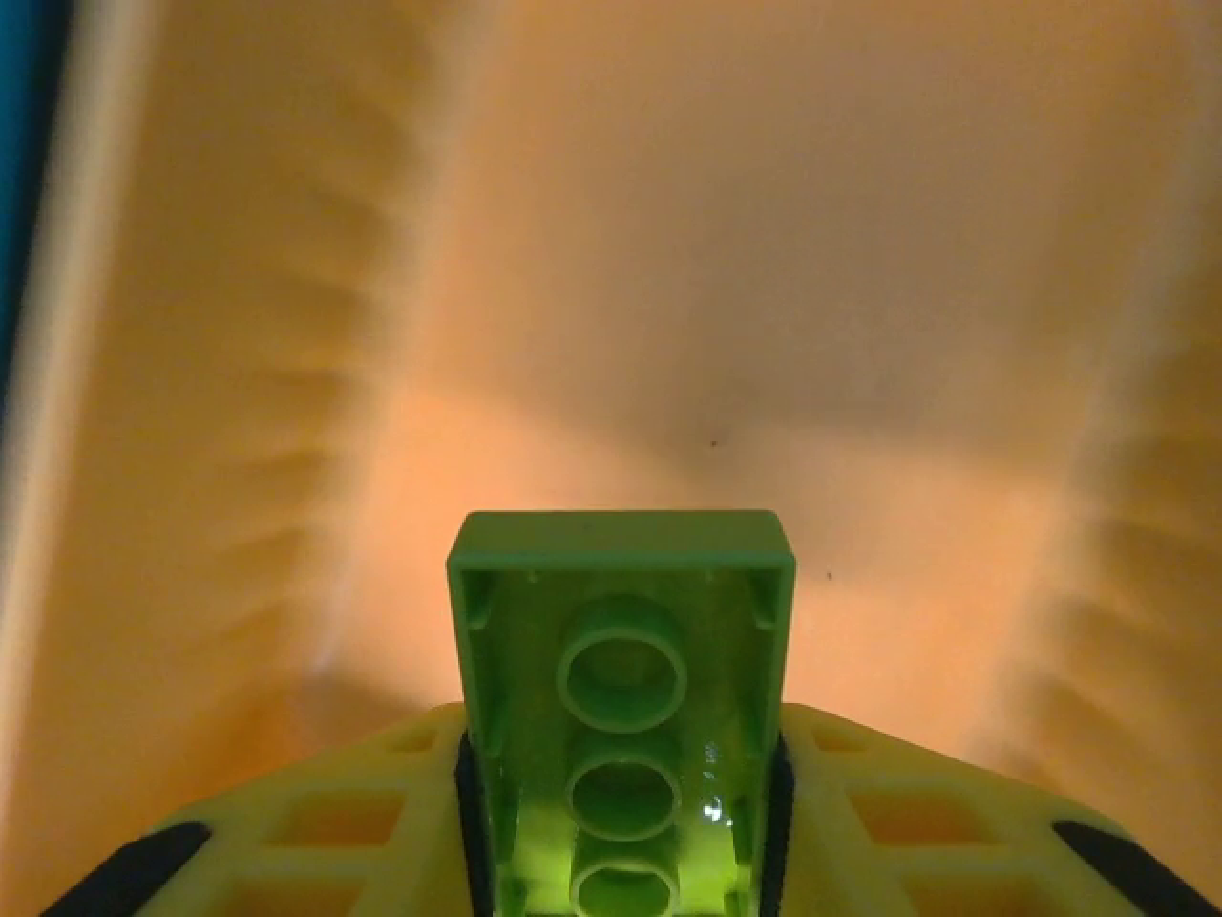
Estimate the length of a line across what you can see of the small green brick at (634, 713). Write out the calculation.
Real span ≈ 3.2 cm
Edge pixels: (468, 713), (778, 713)
Apparent span = 778 - 468 = 310 px
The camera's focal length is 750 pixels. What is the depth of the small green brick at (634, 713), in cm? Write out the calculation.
Depth = focal length · real span / apparent span = 750 · 3.2 / 310 = 7.7 cm
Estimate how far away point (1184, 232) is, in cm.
12.7
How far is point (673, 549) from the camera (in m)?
0.071
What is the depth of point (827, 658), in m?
0.145
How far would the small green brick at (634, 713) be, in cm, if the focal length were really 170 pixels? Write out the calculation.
Depth = focal length · real span / apparent span = 170 · 3.2 / 310 = 1.8 cm
